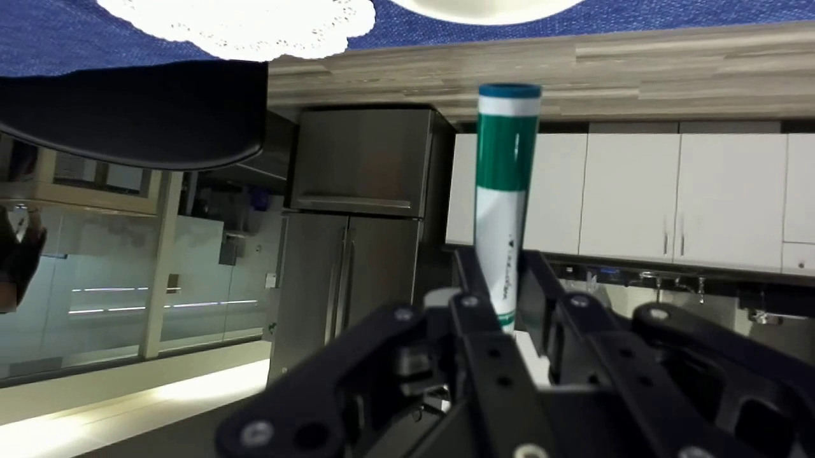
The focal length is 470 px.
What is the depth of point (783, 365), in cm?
10.0
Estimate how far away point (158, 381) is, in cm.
455.0
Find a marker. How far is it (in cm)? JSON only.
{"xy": [506, 152], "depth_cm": 14.3}
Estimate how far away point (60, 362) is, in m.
4.164
